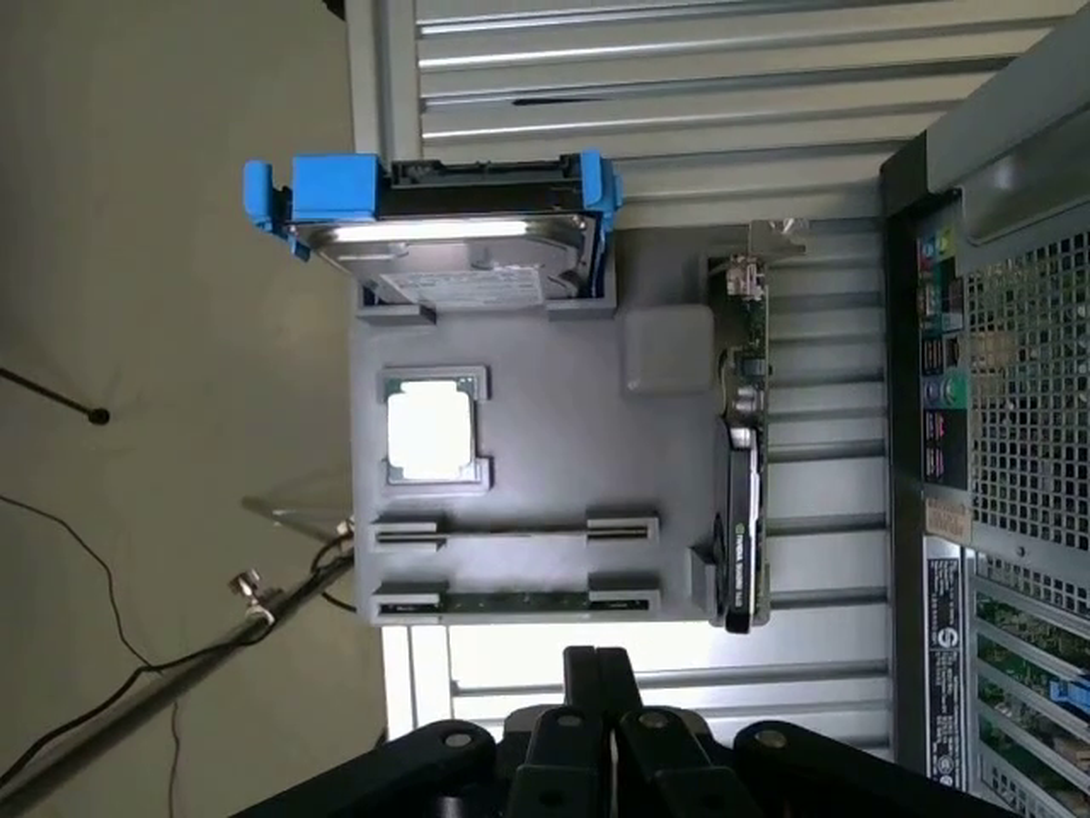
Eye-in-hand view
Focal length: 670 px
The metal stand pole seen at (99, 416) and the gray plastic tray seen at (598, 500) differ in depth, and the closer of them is the gray plastic tray.
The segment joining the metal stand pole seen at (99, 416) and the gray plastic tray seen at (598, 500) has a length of 1223 mm.
